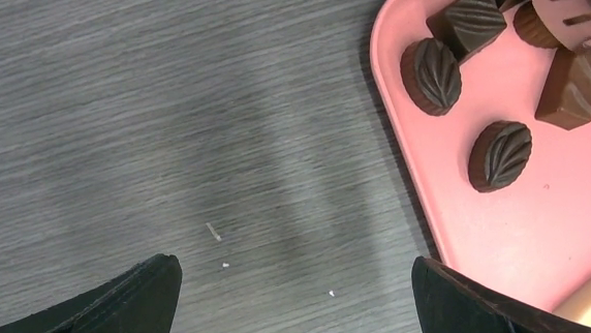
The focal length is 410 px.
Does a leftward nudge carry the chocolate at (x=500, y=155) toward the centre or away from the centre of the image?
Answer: Toward the centre.
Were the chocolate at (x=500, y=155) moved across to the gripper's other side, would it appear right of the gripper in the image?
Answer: No.
